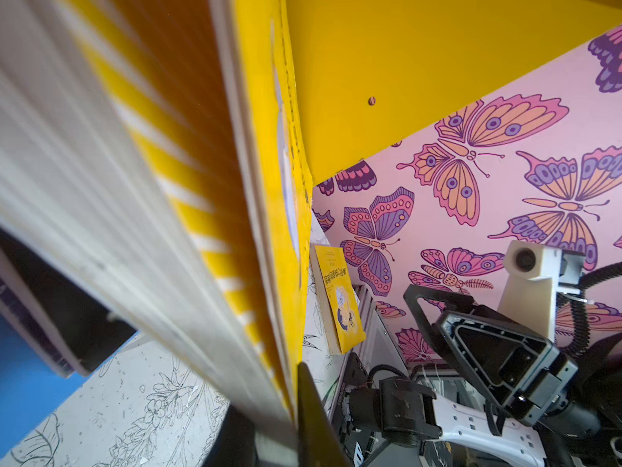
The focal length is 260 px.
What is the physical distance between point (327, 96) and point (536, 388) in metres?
0.279

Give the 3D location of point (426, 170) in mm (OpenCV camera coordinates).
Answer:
(237, -126, 590)

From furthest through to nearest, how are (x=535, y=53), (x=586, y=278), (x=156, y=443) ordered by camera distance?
(x=586, y=278)
(x=156, y=443)
(x=535, y=53)

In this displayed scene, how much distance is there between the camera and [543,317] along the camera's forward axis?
267 millimetres

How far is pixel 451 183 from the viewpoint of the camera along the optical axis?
0.587 m

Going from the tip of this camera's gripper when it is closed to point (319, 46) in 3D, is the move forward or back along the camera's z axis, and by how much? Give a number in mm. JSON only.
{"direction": "forward", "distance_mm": 93}

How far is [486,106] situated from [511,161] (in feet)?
0.355

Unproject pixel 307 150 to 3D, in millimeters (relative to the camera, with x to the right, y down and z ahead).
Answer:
(-6, -72, 244)

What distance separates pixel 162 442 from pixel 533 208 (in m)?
0.696

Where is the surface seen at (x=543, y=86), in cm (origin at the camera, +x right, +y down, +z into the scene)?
(37.6, -22.7, 48.5)

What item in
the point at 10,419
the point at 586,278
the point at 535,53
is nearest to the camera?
the point at 10,419

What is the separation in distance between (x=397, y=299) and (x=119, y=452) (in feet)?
2.199

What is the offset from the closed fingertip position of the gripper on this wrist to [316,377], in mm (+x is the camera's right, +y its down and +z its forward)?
(19, 193, 387)

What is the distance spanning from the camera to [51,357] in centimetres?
9.9

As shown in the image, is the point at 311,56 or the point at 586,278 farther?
the point at 586,278

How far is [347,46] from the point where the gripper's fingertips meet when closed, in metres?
0.198

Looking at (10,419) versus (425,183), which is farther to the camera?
(425,183)

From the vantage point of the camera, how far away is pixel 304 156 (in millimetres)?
237

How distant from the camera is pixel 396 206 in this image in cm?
64.2

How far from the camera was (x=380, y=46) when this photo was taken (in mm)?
185

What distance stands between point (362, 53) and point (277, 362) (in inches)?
7.71

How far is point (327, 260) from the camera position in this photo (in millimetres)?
600

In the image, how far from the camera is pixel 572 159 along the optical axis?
51.8 centimetres

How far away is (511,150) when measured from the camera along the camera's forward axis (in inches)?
21.07

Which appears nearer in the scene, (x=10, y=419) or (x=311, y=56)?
(x=10, y=419)

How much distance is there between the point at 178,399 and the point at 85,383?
0.312 feet

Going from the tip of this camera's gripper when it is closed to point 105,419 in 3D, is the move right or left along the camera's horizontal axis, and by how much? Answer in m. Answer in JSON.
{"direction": "left", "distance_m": 0.173}
